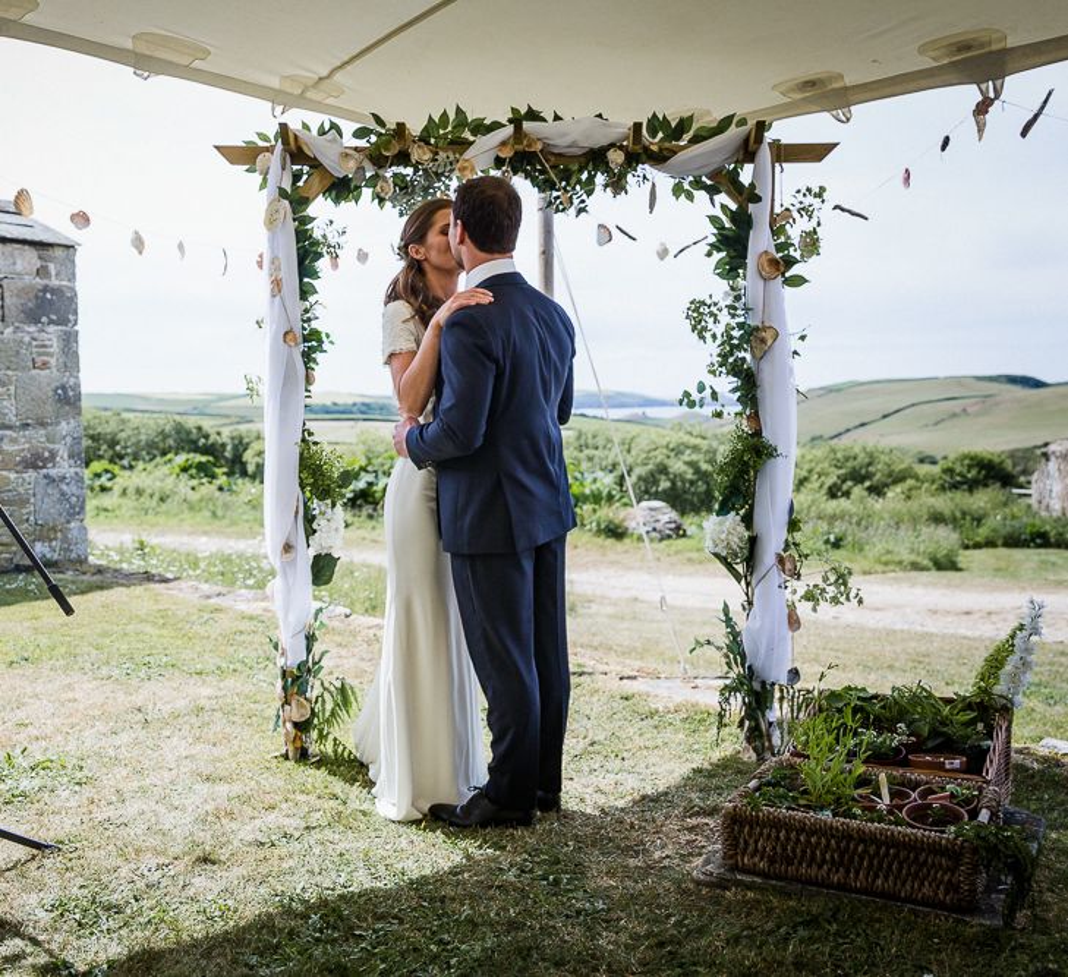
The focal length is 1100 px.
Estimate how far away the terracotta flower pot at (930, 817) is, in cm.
270.3
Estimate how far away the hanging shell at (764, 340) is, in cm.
367.0
